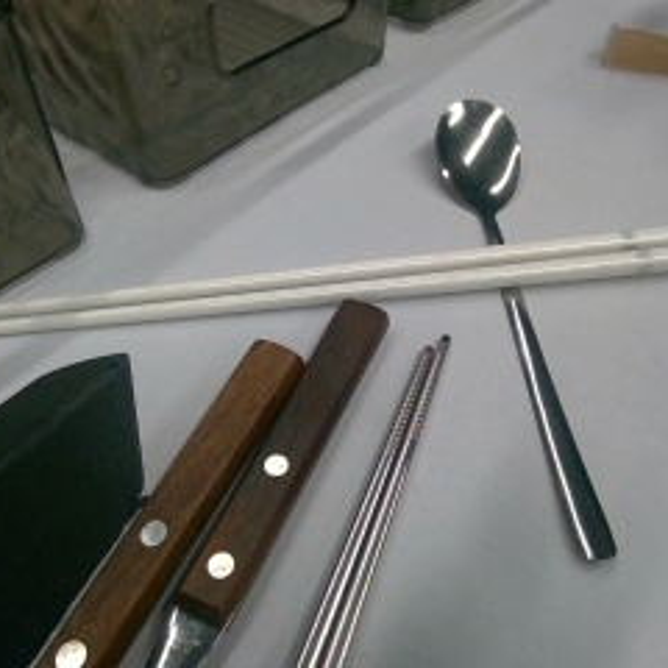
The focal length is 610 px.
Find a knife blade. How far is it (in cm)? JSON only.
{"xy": [212, 588], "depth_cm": 13.1}
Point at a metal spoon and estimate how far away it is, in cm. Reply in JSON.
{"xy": [477, 132], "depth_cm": 24.0}
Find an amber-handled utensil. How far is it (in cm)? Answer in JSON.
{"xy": [638, 51], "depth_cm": 31.4}
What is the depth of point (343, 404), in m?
0.167
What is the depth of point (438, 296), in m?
0.206
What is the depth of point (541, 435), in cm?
17.4
